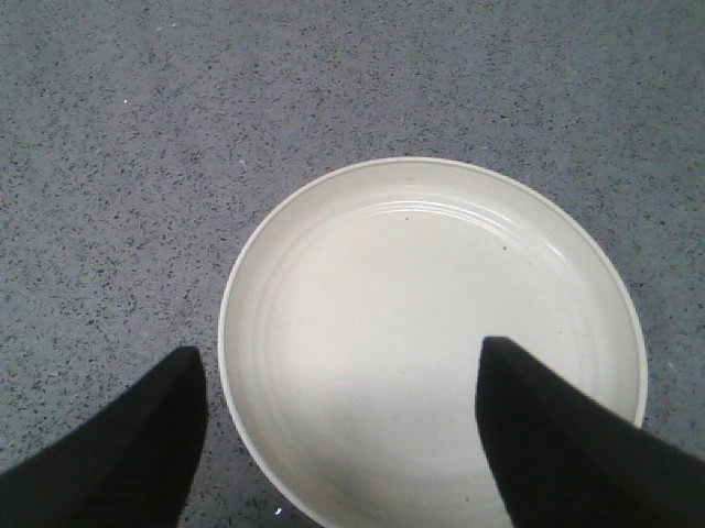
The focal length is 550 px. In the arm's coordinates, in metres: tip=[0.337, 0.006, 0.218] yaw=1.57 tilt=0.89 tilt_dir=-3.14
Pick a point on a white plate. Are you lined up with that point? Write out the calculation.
White plate: pixel (368, 288)
Going straight down, the gripper lands at: (335, 464)
Offset right in the image: about 0.018 m
Offset up in the image: about 0.089 m
Image right, in the arm's axes = (cos(yaw), sin(yaw)) = (cos(1.57), sin(1.57)) = (0.001, 1.000)
Image up, in the arm's axes = (-sin(yaw), cos(yaw)) = (-1.000, 0.001)
Move = offset right * image right + offset up * image up = 0.018 * (0.001, 1.000) + 0.089 * (-1.000, 0.001) = (-0.089, 0.018) m
New position = tip + move = (0.337, 0.006) + (-0.089, 0.018) = (0.248, 0.024) m
Distance to move = sqrt((-0.089)^2 + 0.018^2) = 0.091 m
Lined up (within 0.02 m)? 0.091 >= 0.02, so no
